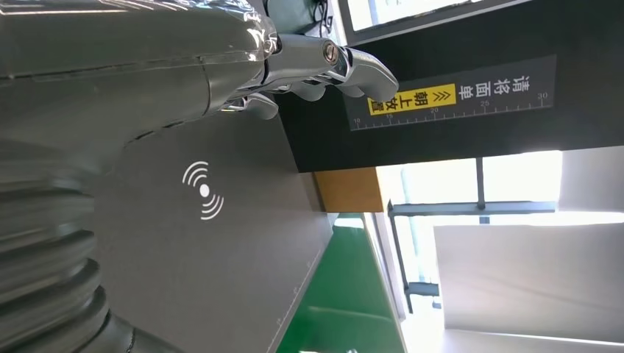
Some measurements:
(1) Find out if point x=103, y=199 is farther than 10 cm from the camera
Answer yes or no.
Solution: yes
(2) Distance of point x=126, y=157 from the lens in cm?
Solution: roughly 22.3 cm
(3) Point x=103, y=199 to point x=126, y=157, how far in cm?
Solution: roughly 3.4 cm
